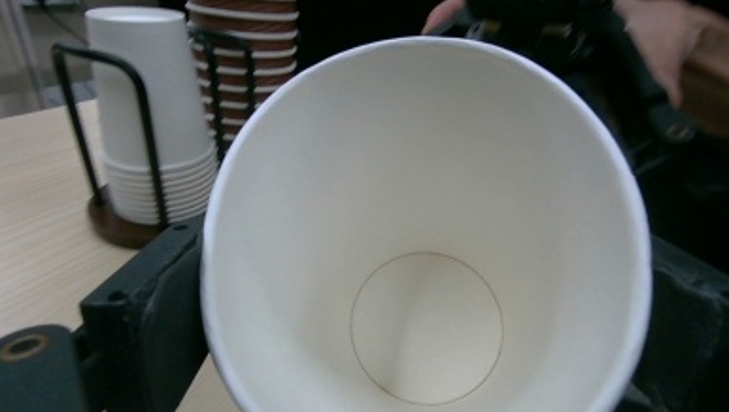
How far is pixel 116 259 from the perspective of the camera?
273 millimetres

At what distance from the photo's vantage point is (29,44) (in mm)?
1364

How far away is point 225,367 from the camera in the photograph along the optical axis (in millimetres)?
66

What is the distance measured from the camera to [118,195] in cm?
28.3

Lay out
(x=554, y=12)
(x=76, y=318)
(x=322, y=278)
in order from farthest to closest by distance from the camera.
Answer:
(x=76, y=318), (x=554, y=12), (x=322, y=278)

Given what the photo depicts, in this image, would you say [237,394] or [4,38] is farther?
[4,38]

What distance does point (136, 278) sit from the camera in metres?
0.063

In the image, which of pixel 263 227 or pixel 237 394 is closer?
pixel 237 394

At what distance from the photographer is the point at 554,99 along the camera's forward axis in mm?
76

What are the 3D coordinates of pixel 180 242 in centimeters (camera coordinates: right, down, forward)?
(-3.4, 0.7, 7.5)

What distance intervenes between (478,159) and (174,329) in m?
0.073

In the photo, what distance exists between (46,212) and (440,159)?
334 millimetres

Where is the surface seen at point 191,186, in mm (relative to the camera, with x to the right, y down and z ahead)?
(-121, -14, 288)

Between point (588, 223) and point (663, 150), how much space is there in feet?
0.301

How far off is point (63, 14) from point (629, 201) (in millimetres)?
1853

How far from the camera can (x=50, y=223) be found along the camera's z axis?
11.77 inches

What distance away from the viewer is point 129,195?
0.277 meters

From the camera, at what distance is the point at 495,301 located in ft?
0.410

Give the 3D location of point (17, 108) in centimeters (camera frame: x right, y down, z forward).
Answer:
(-122.5, -34.4, 143.6)

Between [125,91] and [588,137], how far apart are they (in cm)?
25.5

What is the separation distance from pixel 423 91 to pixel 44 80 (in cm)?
182.0

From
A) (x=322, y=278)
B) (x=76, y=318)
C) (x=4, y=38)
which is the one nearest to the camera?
(x=322, y=278)

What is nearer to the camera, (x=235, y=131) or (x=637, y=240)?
(x=637, y=240)
